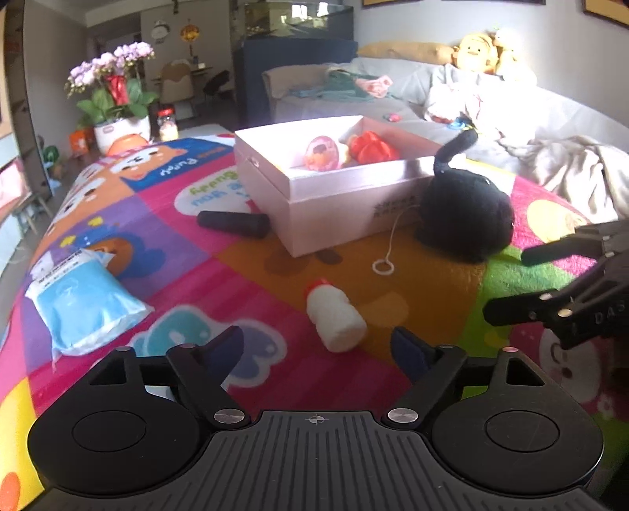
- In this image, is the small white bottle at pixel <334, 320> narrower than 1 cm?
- no
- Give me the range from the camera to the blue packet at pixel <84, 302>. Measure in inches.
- approx. 5.4 in
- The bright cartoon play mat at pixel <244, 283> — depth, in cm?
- approx. 21.3 cm
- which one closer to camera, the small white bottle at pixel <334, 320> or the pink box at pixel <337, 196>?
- the small white bottle
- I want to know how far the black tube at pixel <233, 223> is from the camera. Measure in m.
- approx. 0.260 m
